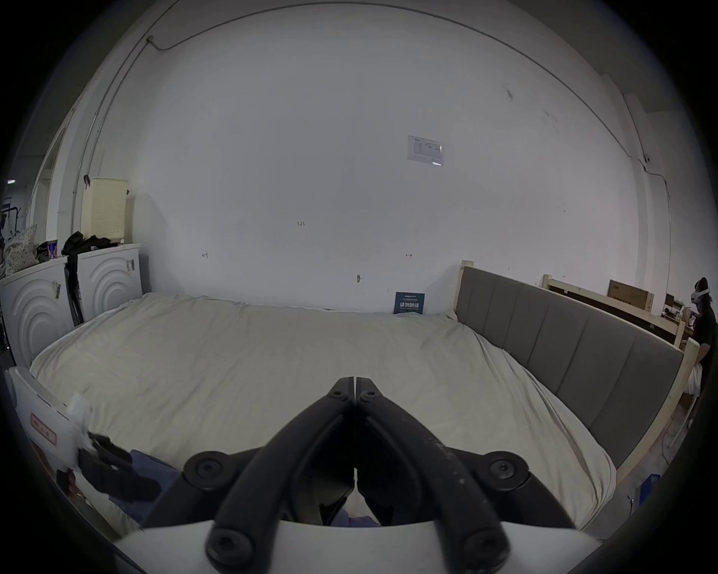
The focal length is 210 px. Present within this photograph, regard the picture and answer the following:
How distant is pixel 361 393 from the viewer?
8.8 centimetres

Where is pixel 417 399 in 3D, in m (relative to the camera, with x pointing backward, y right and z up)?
(-0.491, 0.151, -0.291)

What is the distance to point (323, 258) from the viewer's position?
1157 millimetres

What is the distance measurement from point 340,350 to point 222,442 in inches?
19.36

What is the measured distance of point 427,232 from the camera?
115.0 centimetres

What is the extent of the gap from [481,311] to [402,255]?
527 mm

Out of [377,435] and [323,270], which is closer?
[377,435]

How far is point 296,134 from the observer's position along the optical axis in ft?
3.240

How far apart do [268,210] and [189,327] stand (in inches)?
29.34

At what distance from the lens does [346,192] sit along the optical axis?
1084 millimetres

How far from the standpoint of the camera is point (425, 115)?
981 mm

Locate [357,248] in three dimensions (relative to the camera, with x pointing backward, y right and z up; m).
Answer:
(-1.154, -0.008, 0.217)

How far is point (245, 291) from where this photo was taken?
1.173 m

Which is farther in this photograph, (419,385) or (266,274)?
(266,274)

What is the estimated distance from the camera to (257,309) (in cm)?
102.4

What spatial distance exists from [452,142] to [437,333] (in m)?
1.129

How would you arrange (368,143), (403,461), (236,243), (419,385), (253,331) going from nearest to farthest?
(403,461), (419,385), (253,331), (368,143), (236,243)

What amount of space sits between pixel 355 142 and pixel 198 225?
1.093 meters

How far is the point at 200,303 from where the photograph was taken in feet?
3.192

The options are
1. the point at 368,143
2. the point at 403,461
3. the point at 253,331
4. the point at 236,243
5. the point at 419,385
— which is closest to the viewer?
the point at 403,461

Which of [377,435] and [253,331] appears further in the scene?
[253,331]

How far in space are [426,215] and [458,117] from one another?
0.752m

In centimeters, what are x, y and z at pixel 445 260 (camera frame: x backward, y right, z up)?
(-118.8, 51.5, 16.3)
